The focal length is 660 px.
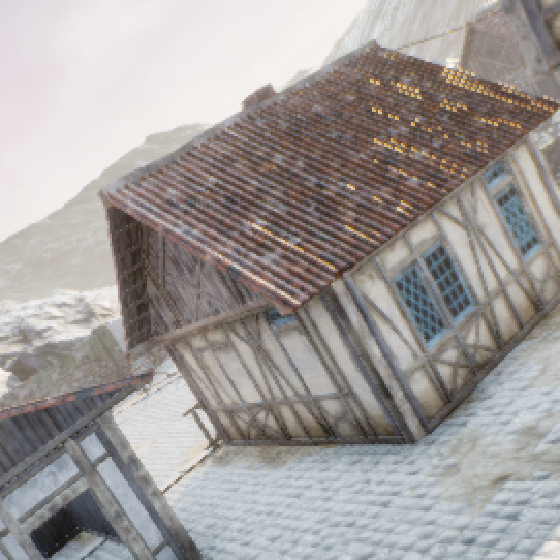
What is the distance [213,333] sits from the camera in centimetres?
1319

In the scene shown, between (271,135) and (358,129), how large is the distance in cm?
161

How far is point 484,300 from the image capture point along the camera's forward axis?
1215 centimetres

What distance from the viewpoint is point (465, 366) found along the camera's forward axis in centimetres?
1157

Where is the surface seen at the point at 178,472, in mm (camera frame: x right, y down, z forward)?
(-2399, 4554, 14983)

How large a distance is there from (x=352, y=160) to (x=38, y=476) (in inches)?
302

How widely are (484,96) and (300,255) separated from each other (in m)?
6.20

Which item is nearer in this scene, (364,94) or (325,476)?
(325,476)

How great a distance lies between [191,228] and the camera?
1101cm

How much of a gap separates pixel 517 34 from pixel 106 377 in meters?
24.5

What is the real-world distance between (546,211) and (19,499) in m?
10.8

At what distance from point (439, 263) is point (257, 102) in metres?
5.48

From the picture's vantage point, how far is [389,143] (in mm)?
13128

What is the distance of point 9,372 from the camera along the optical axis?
31197 millimetres

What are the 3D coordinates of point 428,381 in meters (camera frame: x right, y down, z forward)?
(2.32, 1.70, 11.03)

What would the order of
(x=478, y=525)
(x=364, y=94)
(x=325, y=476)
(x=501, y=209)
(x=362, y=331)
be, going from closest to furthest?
(x=478, y=525), (x=362, y=331), (x=325, y=476), (x=501, y=209), (x=364, y=94)

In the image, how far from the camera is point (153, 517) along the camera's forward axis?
9981mm

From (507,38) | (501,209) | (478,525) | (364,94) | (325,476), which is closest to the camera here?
(478,525)

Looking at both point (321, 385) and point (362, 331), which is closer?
point (362, 331)

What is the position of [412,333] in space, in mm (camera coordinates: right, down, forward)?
(2028, 934, 11026)

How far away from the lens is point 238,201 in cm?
1155

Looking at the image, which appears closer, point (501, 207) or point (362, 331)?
point (362, 331)

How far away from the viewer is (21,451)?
9.00 m
